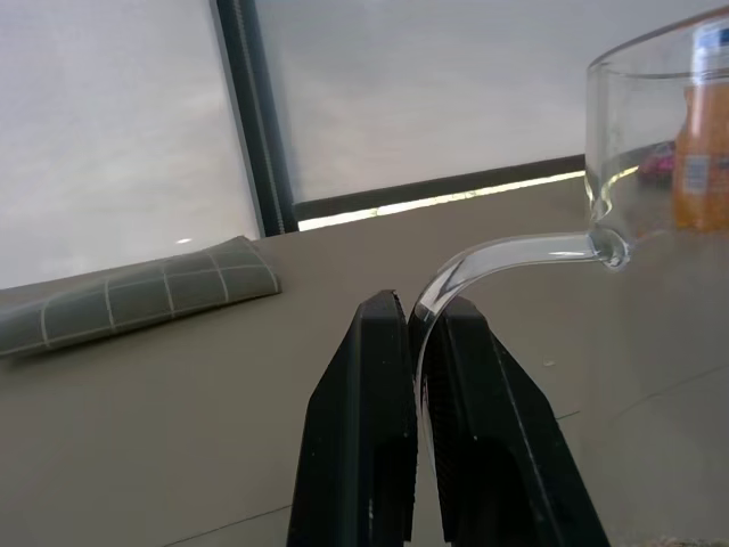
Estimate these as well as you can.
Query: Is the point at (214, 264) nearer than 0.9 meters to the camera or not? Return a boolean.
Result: True
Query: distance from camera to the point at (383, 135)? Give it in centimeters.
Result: Close to 72 centimeters.
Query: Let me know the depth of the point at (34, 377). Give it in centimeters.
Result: Around 28 centimeters.
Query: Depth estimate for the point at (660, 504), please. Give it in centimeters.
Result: Depth: 14 centimeters.
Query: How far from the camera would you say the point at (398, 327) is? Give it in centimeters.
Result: Depth: 8 centimeters.
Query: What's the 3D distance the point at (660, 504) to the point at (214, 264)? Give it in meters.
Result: Roughly 0.31 meters in a straight line.
